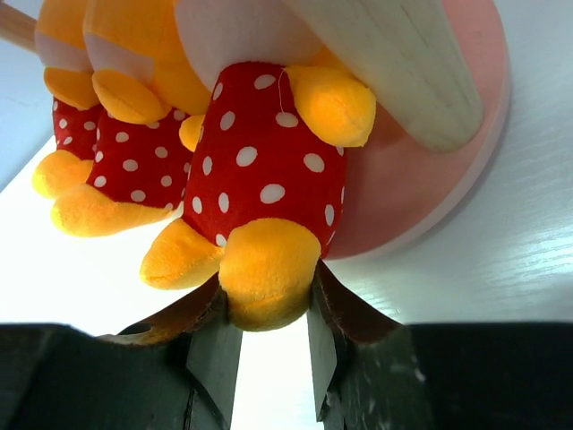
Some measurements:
Answer this for the image: the point at (288, 371) closer to the camera than the point at (350, 25)?
Answer:
no
The point at (288, 371) to the point at (240, 144), how far?
Answer:
about 15.1 cm
Compute the depth of the point at (514, 42) in camera coordinates.
Answer:
about 17.0 cm
how far apart the point at (350, 25) and the point at (18, 138)
Answer:
about 67.0 cm
